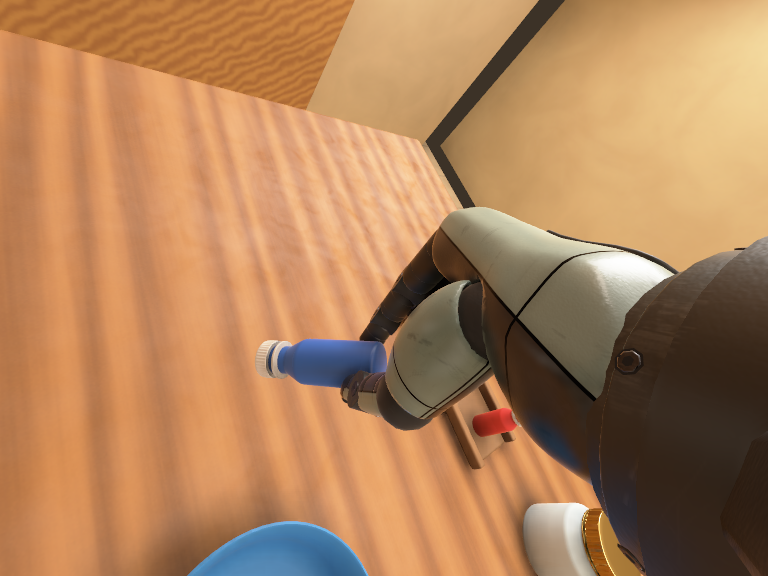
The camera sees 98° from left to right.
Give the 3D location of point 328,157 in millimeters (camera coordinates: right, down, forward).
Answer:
(-88, -207, 525)

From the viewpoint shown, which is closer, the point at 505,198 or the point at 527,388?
the point at 527,388

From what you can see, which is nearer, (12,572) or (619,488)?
(619,488)

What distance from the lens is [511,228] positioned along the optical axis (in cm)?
9.8

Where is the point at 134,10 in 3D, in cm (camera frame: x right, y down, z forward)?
(-83.4, -92.8, 111.0)

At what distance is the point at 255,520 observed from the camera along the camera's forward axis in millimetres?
256

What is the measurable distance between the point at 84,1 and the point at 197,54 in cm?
33.1

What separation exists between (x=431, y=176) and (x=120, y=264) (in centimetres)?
55.6

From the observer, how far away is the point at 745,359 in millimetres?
35

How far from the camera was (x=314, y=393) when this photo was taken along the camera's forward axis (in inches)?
12.97

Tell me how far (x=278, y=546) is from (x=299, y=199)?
1.216ft

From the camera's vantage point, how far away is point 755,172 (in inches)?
58.28

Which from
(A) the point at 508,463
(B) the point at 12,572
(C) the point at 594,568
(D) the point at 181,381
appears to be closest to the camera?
(B) the point at 12,572

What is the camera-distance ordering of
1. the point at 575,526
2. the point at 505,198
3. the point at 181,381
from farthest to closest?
1. the point at 505,198
2. the point at 575,526
3. the point at 181,381

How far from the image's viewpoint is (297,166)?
47.5 cm

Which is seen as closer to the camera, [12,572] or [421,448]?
[12,572]

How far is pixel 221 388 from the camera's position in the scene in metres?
0.286

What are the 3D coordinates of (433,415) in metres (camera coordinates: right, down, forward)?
(0.016, 0.042, 0.108)

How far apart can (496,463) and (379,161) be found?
20.05 inches

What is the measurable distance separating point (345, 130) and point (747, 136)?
1958 millimetres

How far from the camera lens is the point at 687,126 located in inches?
63.99

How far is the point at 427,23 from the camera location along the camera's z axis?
5.463 ft

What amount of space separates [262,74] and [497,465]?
1709mm
